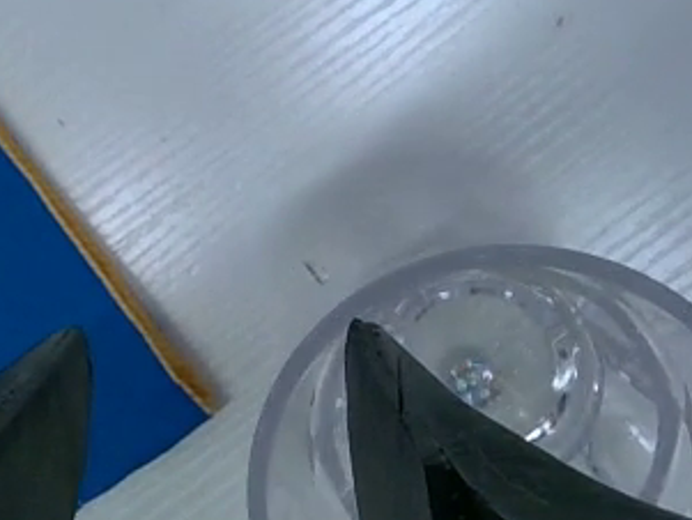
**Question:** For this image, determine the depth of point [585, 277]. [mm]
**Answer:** 231 mm

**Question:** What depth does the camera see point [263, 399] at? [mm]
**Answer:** 237 mm

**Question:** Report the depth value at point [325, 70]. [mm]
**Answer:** 224 mm

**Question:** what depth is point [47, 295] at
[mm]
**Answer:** 234 mm

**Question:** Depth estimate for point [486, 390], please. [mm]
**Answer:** 235 mm

